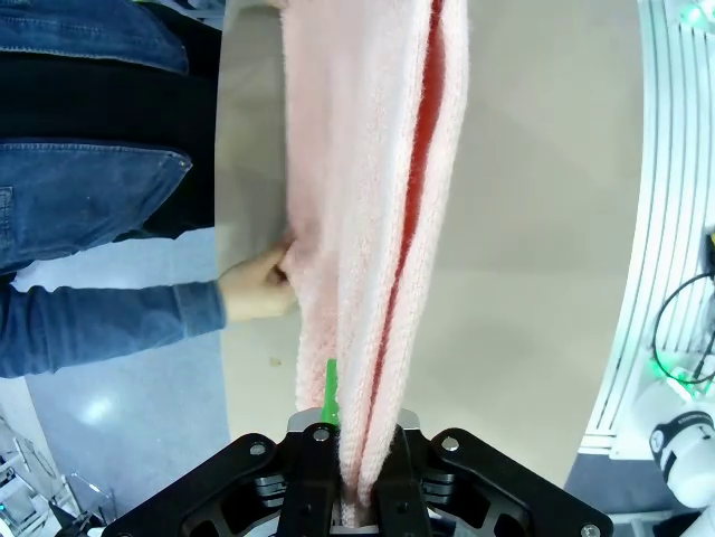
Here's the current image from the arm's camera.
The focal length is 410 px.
Seen from the camera, pixel 193,205 lies at a depth of 59.1 cm.
Seen from the camera, pixel 553,422 lies at a depth of 52.6 cm.
Seen from the camera, pixel 697,384 lies at a depth of 51.7 cm.
Seen from the camera, pixel 554,448 lies at a depth of 53.5 cm.
Seen from the camera, pixel 205,351 lies at a depth of 177.5 cm.
